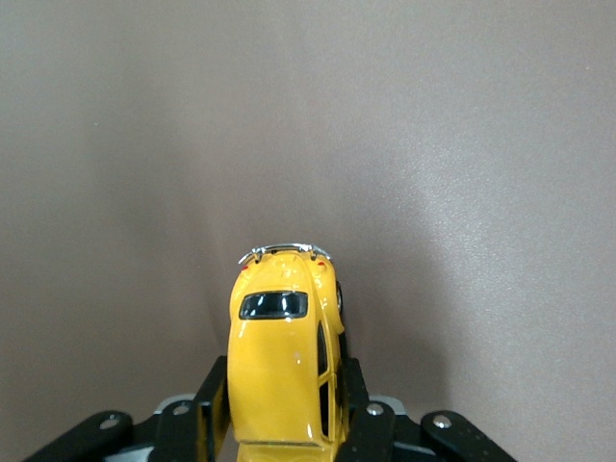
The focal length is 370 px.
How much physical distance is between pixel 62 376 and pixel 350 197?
0.170 meters

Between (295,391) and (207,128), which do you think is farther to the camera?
(207,128)

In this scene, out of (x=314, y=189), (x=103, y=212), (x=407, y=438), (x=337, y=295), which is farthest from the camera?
(x=103, y=212)

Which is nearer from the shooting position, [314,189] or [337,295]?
[337,295]

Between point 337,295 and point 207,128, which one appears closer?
point 337,295

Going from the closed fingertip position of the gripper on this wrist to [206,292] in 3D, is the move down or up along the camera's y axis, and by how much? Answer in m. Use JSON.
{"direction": "up", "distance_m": 0.036}

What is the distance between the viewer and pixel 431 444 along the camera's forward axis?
4.01 inches

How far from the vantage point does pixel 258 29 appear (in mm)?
178

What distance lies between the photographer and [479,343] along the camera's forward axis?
0.499ft

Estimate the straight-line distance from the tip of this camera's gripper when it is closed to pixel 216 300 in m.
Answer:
0.047

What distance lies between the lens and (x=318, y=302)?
0.427 feet

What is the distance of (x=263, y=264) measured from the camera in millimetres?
136

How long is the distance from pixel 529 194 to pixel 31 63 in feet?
0.849

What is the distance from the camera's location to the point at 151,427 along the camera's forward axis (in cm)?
11.4

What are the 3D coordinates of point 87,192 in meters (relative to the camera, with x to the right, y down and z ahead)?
(-0.116, -0.022, 0.192)

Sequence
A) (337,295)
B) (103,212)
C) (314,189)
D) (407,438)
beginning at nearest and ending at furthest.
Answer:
1. (407,438)
2. (337,295)
3. (314,189)
4. (103,212)

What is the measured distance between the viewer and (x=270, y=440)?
120 mm

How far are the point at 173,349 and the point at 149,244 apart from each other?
0.052 metres

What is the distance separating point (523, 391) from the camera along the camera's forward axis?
146 millimetres

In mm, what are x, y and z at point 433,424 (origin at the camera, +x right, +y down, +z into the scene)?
(35, 54, 105)

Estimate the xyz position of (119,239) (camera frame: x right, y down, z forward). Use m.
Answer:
(-0.097, 0.002, 0.187)

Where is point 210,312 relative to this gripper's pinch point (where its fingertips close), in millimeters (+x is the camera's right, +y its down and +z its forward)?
(-37, -26, 9)

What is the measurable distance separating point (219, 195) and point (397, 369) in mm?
111

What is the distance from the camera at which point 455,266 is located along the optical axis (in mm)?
156

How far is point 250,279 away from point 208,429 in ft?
0.168

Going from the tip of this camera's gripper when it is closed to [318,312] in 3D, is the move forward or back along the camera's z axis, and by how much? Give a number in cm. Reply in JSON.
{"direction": "back", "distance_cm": 3.6}
